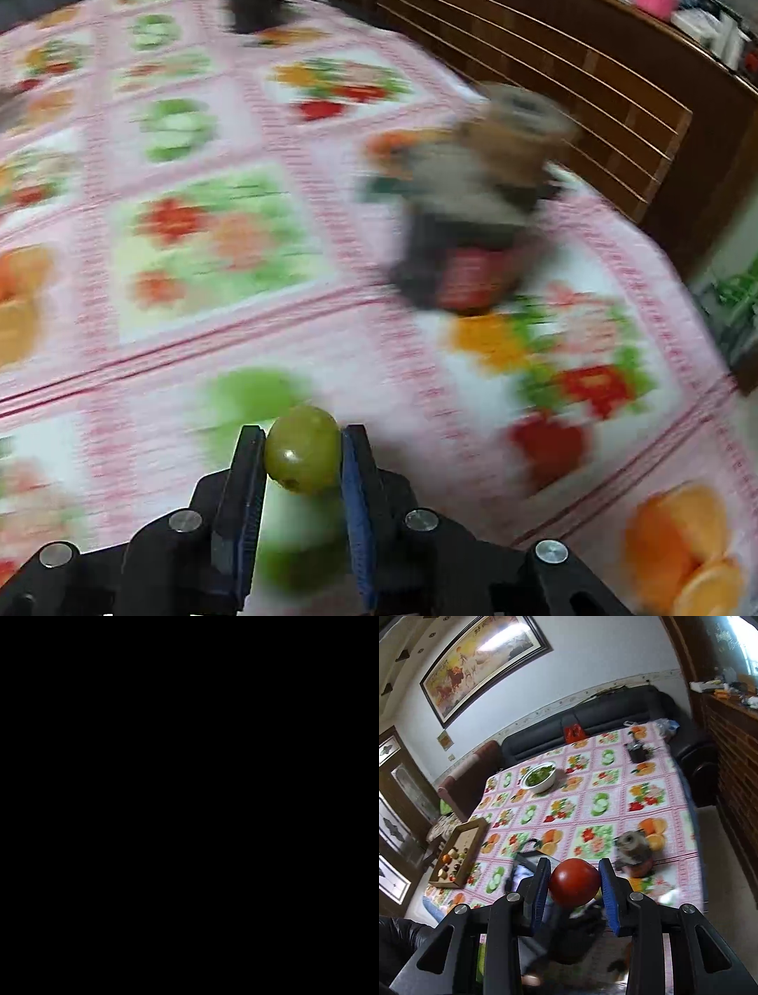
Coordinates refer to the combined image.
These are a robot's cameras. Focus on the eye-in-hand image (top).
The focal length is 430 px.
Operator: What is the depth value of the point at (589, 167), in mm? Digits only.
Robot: 737
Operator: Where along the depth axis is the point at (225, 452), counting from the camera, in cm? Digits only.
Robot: 13.8
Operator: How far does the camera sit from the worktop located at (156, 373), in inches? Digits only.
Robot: 6.0
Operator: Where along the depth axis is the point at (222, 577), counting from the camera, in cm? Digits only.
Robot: 6.4
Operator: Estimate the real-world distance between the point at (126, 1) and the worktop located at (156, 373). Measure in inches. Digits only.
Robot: 20.4
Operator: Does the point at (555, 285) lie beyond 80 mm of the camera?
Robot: Yep
